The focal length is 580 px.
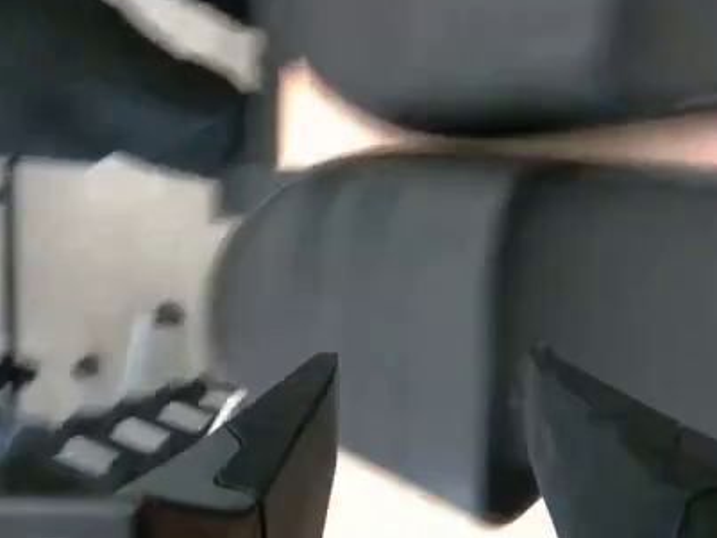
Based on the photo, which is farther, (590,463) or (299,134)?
(299,134)

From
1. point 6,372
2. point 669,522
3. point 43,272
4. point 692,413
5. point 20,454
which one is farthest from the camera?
point 43,272

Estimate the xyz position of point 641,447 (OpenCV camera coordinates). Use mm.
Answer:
(33, 21, 67)

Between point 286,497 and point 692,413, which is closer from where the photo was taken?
point 286,497

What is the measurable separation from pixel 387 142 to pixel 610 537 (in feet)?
0.587

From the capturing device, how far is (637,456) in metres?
0.065

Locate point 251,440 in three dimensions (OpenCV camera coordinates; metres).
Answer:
(-0.013, 0.020, 0.069)

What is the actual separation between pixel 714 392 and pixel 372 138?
0.148 metres

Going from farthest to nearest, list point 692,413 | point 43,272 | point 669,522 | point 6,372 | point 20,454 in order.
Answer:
1. point 43,272
2. point 6,372
3. point 20,454
4. point 692,413
5. point 669,522

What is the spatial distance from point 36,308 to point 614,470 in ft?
6.133

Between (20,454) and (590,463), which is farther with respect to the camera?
(20,454)

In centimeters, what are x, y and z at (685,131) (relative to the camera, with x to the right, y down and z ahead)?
(10.0, -4.2, 17.4)

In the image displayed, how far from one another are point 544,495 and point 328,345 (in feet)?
0.323

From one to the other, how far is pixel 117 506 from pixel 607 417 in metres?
0.063

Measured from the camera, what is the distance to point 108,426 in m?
0.414

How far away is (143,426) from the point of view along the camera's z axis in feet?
1.381

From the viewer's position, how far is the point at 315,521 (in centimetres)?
8.4

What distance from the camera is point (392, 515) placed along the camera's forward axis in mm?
241

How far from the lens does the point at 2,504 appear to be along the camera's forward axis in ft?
0.113

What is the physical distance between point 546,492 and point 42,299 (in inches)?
71.70

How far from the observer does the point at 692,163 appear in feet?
0.574

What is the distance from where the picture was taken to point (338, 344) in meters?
0.178

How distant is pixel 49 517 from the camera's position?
0.113 ft
